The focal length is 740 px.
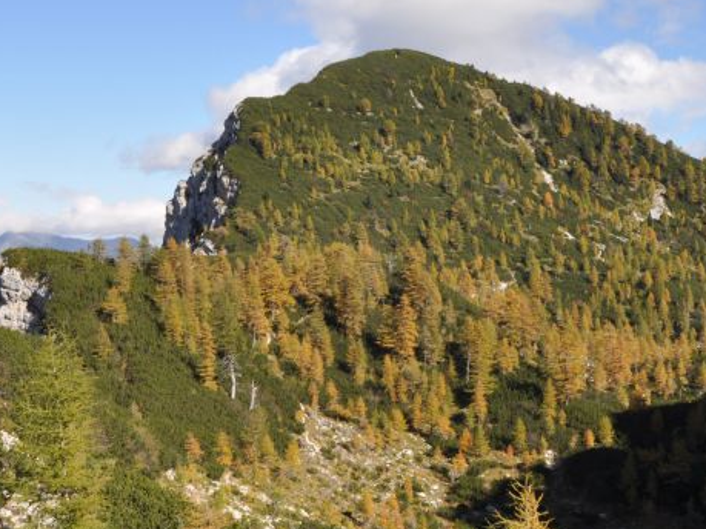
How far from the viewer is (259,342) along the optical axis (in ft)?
262

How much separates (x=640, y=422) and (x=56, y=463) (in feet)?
208

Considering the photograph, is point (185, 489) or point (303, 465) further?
point (303, 465)

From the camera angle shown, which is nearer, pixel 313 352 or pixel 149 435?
pixel 149 435

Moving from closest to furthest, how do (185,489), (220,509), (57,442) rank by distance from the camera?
(57,442) < (220,509) < (185,489)

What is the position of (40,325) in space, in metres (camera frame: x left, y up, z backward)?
(26.14, -5.62, -69.67)

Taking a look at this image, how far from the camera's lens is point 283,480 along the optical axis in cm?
5852

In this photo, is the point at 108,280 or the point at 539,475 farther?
the point at 108,280

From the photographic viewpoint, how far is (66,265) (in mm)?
76536

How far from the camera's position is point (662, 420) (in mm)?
70447

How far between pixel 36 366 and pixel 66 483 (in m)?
3.96

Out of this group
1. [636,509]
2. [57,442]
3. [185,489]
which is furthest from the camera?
[636,509]

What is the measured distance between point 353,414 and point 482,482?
14.7 metres

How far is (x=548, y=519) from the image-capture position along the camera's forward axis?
183ft

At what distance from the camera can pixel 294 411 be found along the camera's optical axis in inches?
2744

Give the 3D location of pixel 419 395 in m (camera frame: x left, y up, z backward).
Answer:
(-6.96, -13.66, -75.18)

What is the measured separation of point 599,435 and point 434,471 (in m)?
18.2

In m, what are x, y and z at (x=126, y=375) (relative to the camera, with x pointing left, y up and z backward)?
(17.94, -9.42, -64.45)

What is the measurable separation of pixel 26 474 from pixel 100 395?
33.2 meters

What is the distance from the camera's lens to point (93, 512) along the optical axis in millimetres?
24379

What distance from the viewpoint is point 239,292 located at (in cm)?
8200

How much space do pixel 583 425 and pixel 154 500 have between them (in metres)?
51.8

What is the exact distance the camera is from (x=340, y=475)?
204ft
